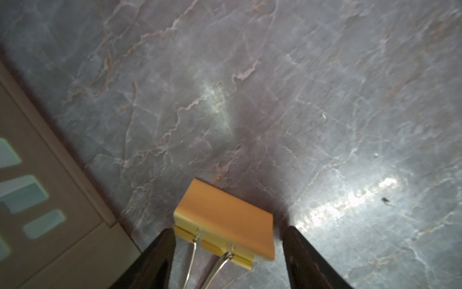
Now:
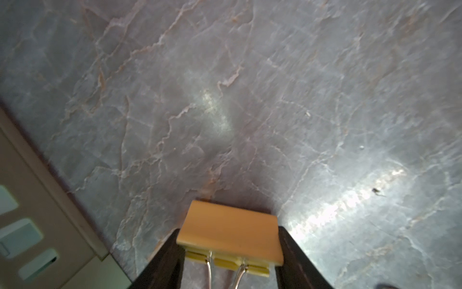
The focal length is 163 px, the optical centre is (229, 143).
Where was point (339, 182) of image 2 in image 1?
[349, 189]
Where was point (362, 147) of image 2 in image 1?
[376, 155]
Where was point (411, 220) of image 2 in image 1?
[418, 232]
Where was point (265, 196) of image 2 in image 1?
[272, 198]
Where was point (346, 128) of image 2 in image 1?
[362, 134]
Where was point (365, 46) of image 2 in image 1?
[390, 50]
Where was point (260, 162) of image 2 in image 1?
[270, 162]
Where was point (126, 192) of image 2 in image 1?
[128, 182]
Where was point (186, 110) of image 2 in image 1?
[196, 102]
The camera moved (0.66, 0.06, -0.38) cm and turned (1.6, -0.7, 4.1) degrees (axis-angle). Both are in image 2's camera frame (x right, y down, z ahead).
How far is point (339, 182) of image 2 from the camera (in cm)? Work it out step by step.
Same point in image 1: (349, 189)
Lens distortion: small
With the camera's turn undone = (349, 189) rotated by (-1.6, 0.7, -4.1) degrees = (356, 185)
Parallax in x = 356 − 339 = 17 px
Pixels from centre = 356 − 229 = 127 px
Depth = (focal length × move right − pixels from centre × move ahead) / parallax = (163 × 0.66 − 127 × (-0.38)) / 17 = (107.58 − (-48.26)) / 17 = 155.84 / 17 = 9.2 cm
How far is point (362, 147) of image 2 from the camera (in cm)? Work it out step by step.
Same point in image 1: (376, 155)
Lens distortion: small
With the camera's turn undone = (376, 155) rotated by (-1.6, 0.7, -4.1) degrees = (381, 149)
Parallax in x = 381 − 362 = 19 px
Pixels from centre = 381 − 229 = 152 px
Depth = (focal length × move right − pixels from centre × move ahead) / parallax = (163 × 0.66 − 152 × (-0.38)) / 19 = (107.58 − (-57.76)) / 19 = 165.34 / 19 = 8.7 cm
